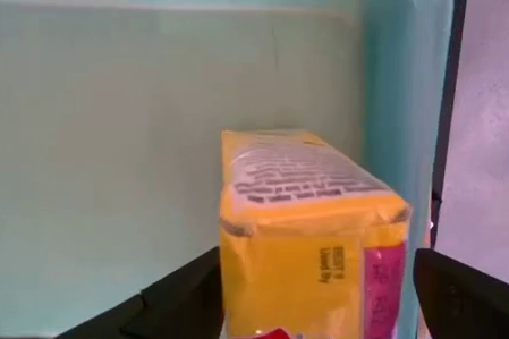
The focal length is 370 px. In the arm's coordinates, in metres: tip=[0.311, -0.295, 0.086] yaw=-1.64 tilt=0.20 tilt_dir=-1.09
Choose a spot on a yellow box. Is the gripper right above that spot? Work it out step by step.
Yellow box: at (310, 267)
Spot straight below the gripper: (326, 264)
Gap right in the picture ~ -0.013 m
Gap up in the picture ~ 0.014 m
Picture right, in the arm's axes = (cos(yaw), sin(yaw)) = (cos(-1.64), sin(-1.64)) = (-0.069, -0.998)
Picture up, in the arm's axes = (-sin(yaw), cos(yaw)) = (0.998, -0.069)
Move = gap right * picture right + gap up * picture up = -0.013 * (-0.069, -0.998) + 0.014 * (0.998, -0.069) = (0.015, 0.012) m
New position = tip + move = (0.311, -0.295) + (0.015, 0.012) = (0.326, -0.283) m
Length of the move = sqrt(0.015**2 + 0.012**2) = 0.019 m
Lined up (within 0.02 m)? 0.019 < 0.02, so yes
